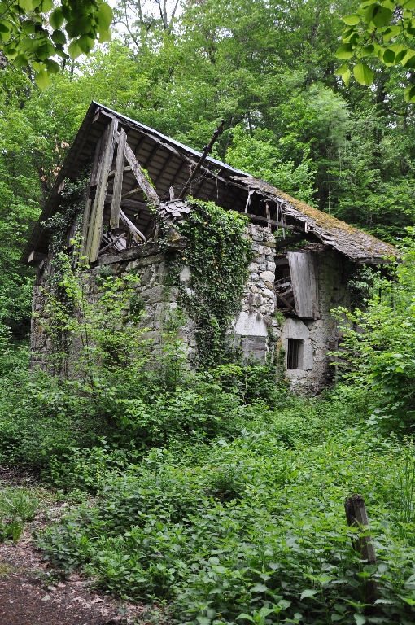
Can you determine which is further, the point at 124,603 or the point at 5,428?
the point at 5,428

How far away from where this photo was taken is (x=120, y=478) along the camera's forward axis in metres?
4.71

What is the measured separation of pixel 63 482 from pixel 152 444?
131cm

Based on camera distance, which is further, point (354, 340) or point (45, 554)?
point (354, 340)

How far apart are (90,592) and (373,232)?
17.6 metres

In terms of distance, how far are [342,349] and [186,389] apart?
643 centimetres

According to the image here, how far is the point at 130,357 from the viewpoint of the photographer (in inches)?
320

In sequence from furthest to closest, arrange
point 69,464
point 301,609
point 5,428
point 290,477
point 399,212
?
point 399,212 > point 5,428 > point 69,464 > point 290,477 > point 301,609

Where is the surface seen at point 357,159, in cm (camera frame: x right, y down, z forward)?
(596, -609, 1881)

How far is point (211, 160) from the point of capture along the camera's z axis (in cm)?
1168

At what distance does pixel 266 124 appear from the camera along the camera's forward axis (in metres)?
22.2

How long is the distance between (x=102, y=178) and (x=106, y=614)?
31.6ft

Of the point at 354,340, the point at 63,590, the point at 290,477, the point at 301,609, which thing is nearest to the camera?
the point at 301,609

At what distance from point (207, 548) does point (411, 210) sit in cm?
1682

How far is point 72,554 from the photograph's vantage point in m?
3.64

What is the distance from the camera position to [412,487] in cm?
382

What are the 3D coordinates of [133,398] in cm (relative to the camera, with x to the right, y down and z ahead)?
(-104, 121, 669)

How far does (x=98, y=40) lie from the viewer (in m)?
3.23

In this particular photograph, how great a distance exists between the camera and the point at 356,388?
26.9 ft

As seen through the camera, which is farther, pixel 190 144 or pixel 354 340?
pixel 190 144

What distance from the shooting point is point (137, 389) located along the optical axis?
6863mm

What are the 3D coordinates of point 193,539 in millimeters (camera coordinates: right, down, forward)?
(-108, 1712, 3578)

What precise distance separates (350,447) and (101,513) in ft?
9.68
